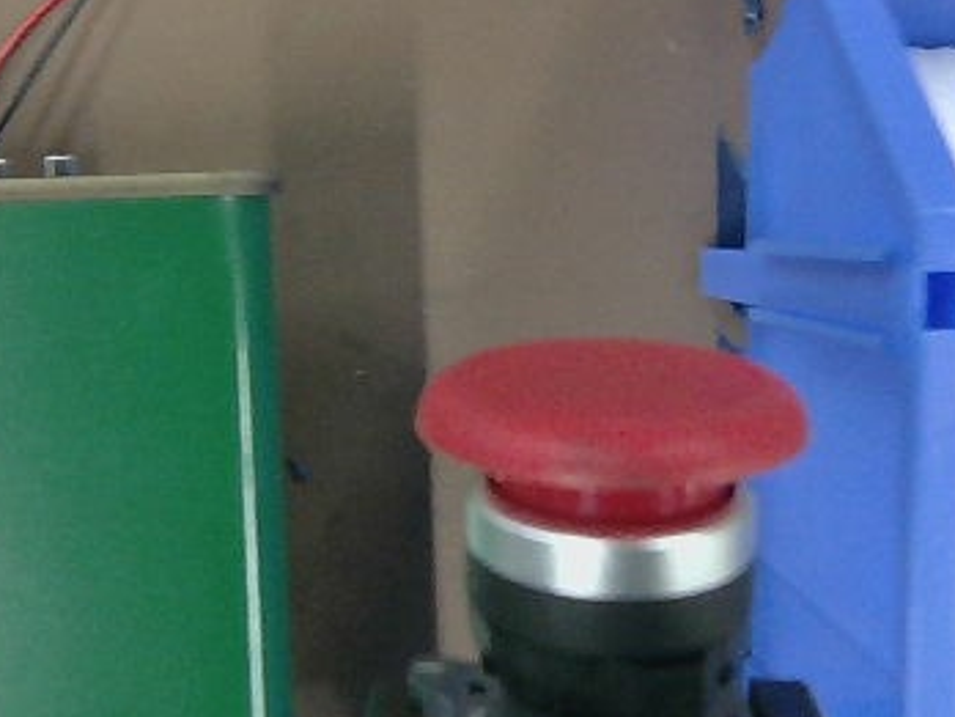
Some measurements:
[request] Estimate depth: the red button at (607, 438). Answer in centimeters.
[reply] The range from the camera to the red button at (607, 438) is 13 centimeters.
